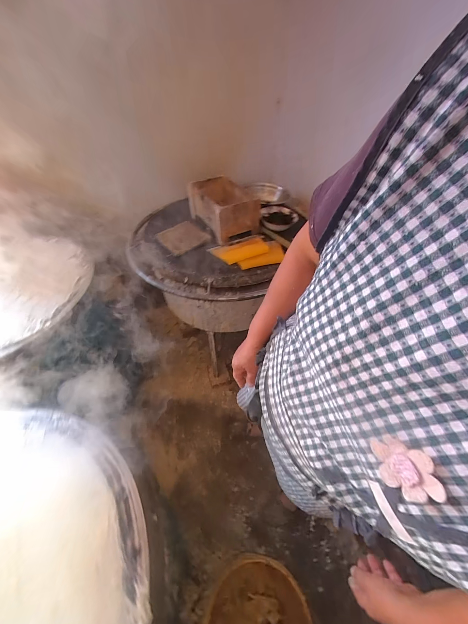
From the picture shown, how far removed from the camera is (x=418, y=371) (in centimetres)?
15.3

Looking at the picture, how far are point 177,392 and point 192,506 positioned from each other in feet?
1.616

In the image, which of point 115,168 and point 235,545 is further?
point 115,168

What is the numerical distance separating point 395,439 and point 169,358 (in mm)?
1356

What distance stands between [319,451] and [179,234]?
83.8cm

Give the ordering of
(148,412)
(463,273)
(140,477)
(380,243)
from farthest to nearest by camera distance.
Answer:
(148,412) > (140,477) > (380,243) > (463,273)

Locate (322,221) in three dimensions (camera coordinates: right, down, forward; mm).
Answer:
(97, -99, 269)

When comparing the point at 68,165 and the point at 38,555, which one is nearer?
the point at 38,555

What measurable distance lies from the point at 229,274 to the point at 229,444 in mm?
813

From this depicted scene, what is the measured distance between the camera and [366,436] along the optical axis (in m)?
0.191

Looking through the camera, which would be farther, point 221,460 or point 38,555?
point 221,460

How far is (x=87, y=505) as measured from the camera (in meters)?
0.418

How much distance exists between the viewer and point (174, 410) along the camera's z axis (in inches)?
49.27

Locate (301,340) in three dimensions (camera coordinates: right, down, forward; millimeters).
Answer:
(69, 29, 251)

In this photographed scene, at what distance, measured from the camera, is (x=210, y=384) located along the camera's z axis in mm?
1336

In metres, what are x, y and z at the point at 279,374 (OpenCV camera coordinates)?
(0.058, 0.079, 0.310)

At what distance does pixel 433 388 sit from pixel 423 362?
0.018 meters

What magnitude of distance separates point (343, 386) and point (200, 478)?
1.086 metres

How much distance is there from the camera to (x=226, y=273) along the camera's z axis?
2.597 feet

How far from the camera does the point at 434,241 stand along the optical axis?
15.0 centimetres

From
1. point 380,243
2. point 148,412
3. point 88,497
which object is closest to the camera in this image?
point 380,243

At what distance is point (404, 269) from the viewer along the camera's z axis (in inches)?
6.37

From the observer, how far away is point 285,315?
0.427 meters
